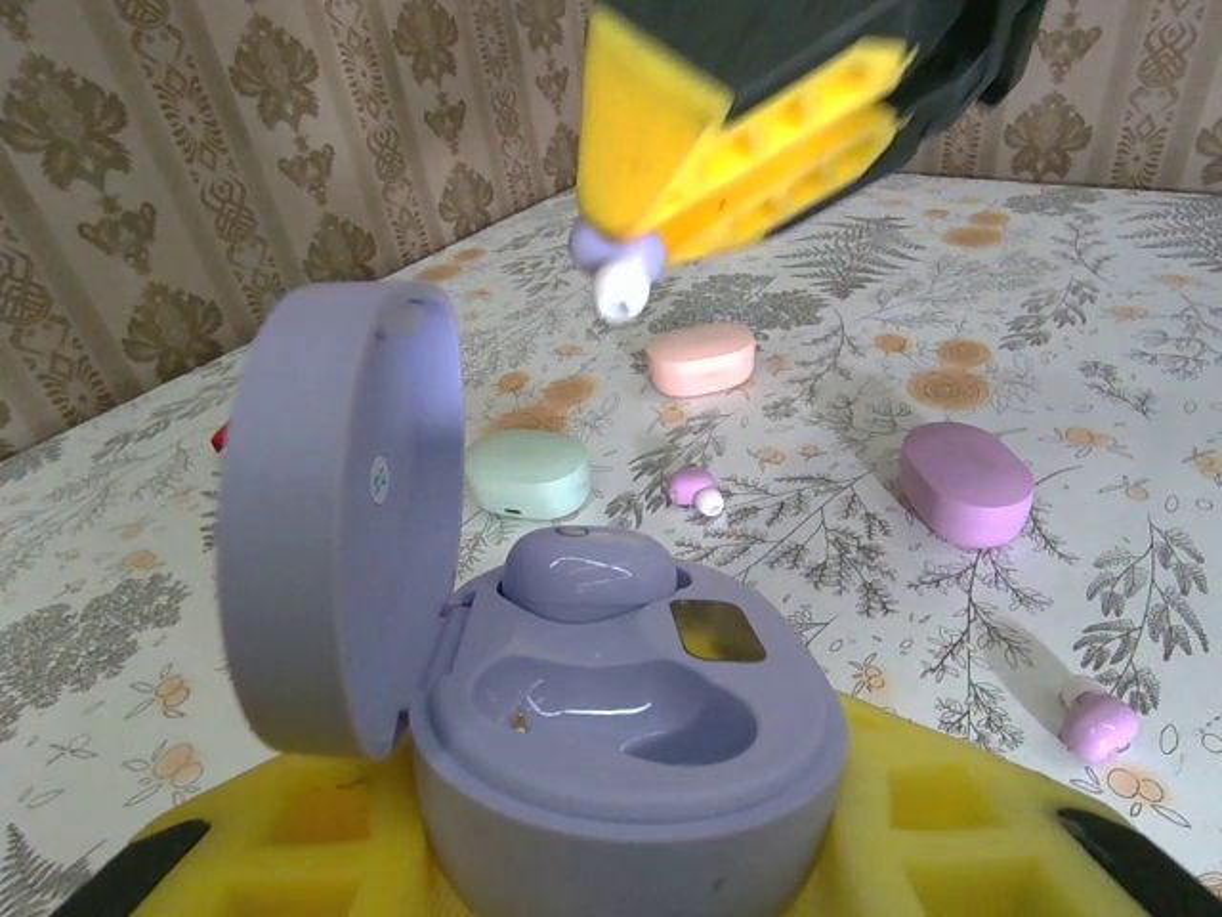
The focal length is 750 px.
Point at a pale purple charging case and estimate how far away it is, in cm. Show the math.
Pixel: (969, 488)
Edge pixels: (913, 432), (1017, 536)
Size in the image = √((1017 - 913)² + (536 - 432)²) = 147 px
Physical size ≈ 5.7 cm
Distance from the camera = focal length × physical size / size in the image = 750 × 5.7 / 147 = 29.1 cm
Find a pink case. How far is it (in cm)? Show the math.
Pixel: (697, 362)
Edge pixels: (649, 370), (755, 349)
Size in the image = √((755 - 649)² + (370 - 349)²) = 108 px
Physical size ≈ 5.8 cm
Distance from the camera = focal length × physical size / size in the image = 750 × 5.8 / 108 = 40.3 cm
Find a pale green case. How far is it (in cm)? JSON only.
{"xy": [524, 472], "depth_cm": 32.5}
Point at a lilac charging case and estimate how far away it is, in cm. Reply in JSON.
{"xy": [631, 734], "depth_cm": 6.6}
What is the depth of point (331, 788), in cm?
6.5
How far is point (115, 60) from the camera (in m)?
0.447
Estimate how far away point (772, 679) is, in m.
0.068
